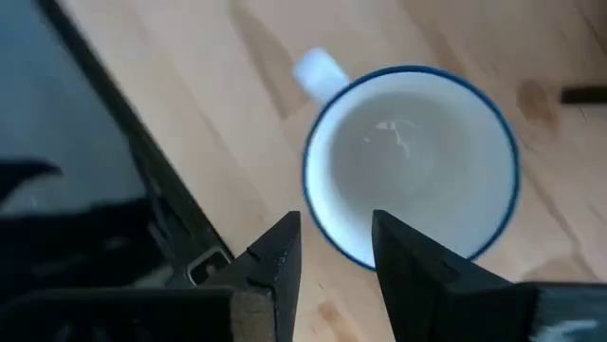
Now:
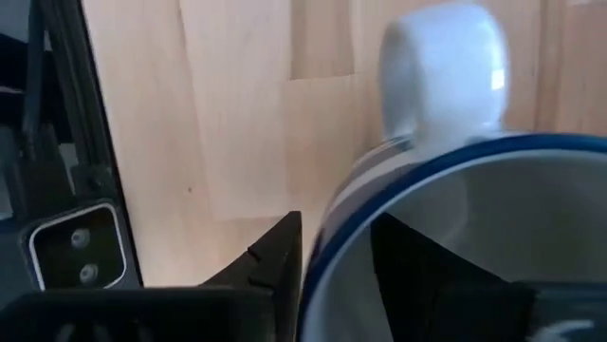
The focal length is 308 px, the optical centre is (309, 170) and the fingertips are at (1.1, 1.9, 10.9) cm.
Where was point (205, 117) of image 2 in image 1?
[244, 163]
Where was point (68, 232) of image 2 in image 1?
[203, 267]
